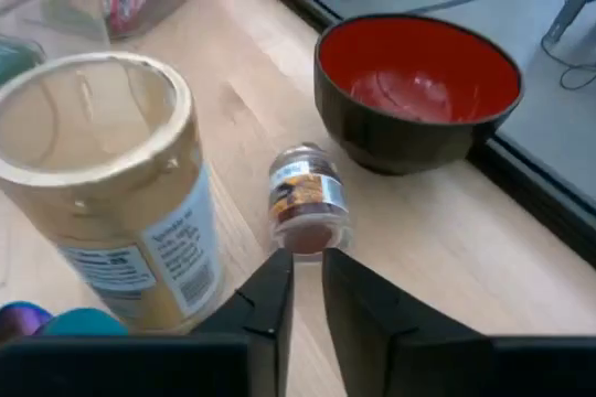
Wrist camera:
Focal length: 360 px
**Question:** From the camera's view, to sweep the tan-lidded jar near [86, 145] away from the gripper, do you sweep to the right?
**Answer:** No

**Question:** Would it be wrong to say the gripper is to the left of the tan-lidded jar in the wrist camera image?
**Answer:** Yes

